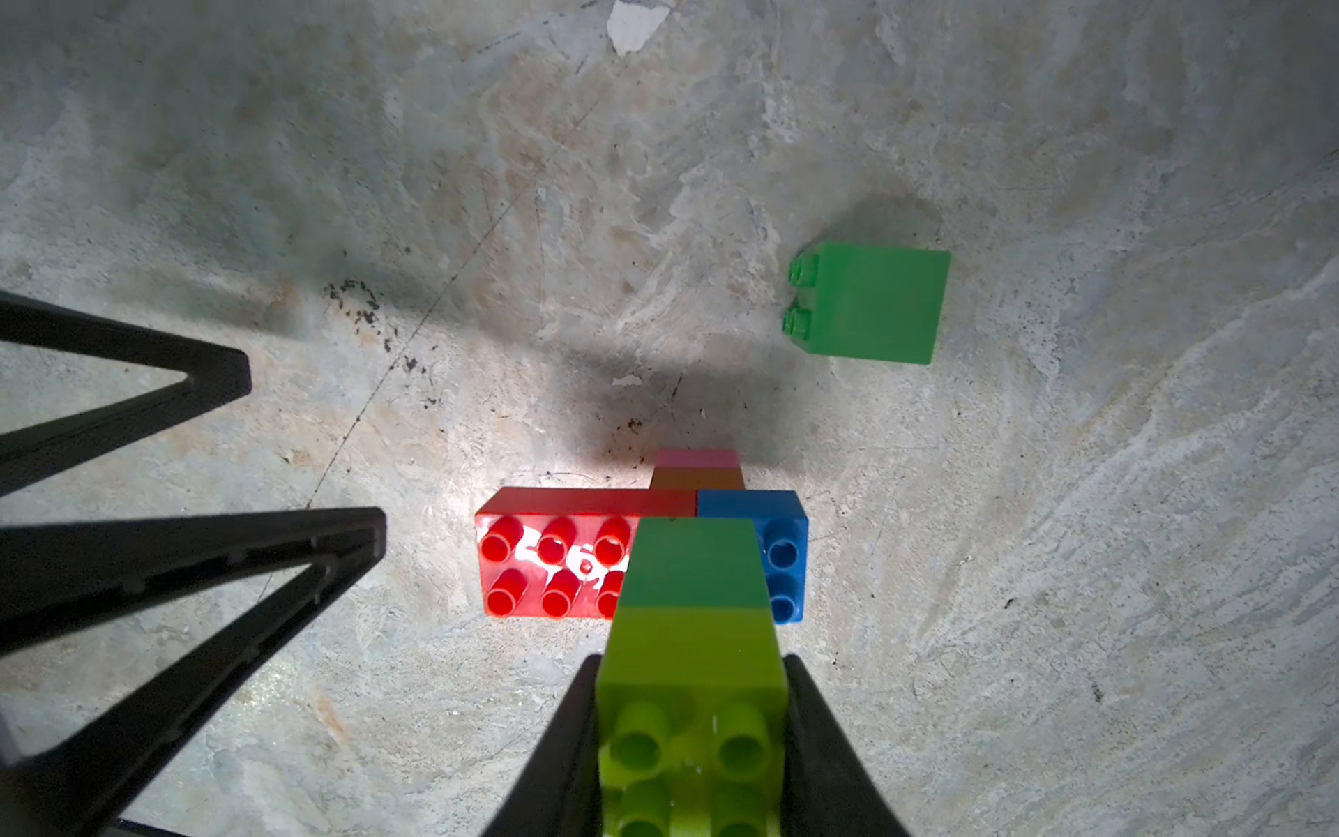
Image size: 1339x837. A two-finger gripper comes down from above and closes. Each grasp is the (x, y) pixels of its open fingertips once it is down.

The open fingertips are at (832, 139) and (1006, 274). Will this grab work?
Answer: No

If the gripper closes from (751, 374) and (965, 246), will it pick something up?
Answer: Yes

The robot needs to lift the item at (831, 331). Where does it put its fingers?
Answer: [[837, 384], [858, 216]]

